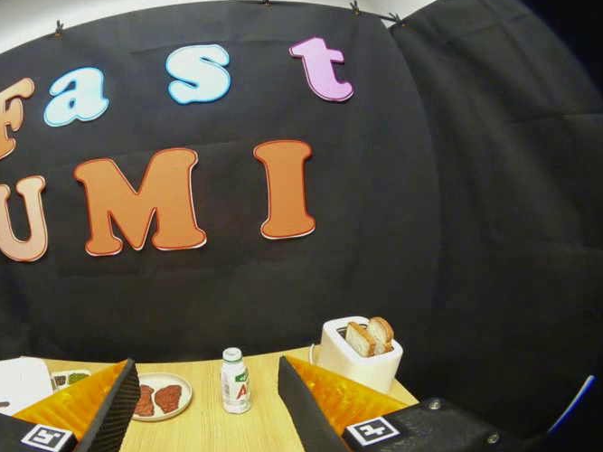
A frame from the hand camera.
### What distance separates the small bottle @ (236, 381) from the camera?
~48.0 cm.

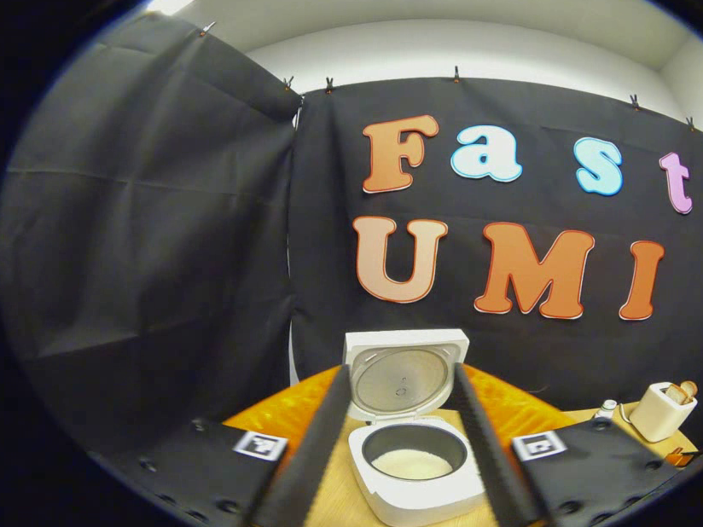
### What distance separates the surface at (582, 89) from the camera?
~55.6 cm.

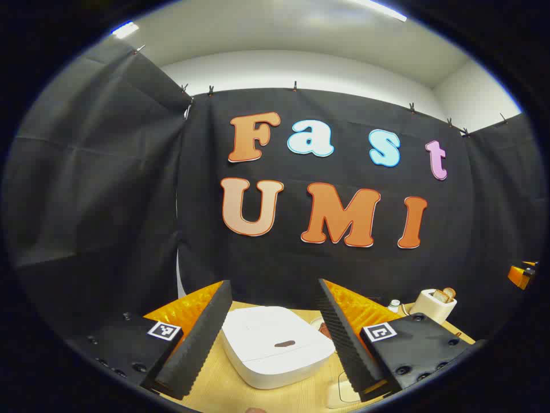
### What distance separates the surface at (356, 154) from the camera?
~81.0 cm.

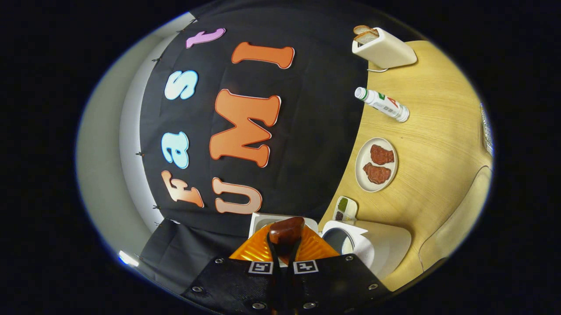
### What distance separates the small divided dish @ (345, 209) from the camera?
~55.4 cm.

